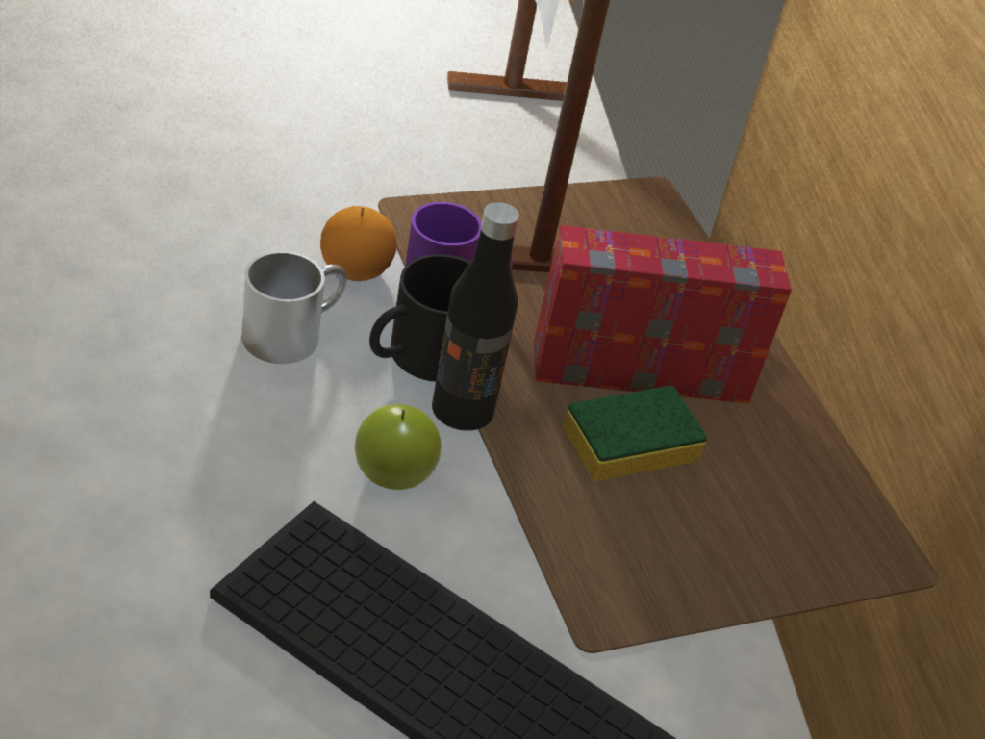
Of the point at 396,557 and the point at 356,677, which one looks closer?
the point at 356,677

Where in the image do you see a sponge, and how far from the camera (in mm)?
(634,432), 1368 mm

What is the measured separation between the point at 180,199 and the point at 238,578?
1.741ft

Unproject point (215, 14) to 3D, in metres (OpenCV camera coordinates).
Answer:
(-0.347, -0.445, 1.863)

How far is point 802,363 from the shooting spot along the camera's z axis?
202.9 centimetres

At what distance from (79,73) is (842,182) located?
0.958 m

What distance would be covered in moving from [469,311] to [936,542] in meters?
0.676

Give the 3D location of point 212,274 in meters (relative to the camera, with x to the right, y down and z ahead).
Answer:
(-0.283, -0.095, 1.495)

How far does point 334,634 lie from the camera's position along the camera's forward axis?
3.847 feet

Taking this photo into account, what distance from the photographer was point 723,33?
3.481 metres

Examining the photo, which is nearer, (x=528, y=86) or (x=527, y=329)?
(x=527, y=329)

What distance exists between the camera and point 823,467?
1.422 m

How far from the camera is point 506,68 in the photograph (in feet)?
5.937

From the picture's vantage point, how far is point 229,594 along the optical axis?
46.81 inches

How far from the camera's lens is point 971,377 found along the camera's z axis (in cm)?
159.0

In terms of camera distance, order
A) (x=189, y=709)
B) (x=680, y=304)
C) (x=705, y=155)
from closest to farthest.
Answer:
(x=189, y=709), (x=680, y=304), (x=705, y=155)

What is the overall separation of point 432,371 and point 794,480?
0.358 m

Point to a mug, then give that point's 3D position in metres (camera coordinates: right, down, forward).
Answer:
[286, 319], at (-0.192, -0.046, 1.378)

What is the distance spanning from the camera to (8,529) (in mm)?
1220
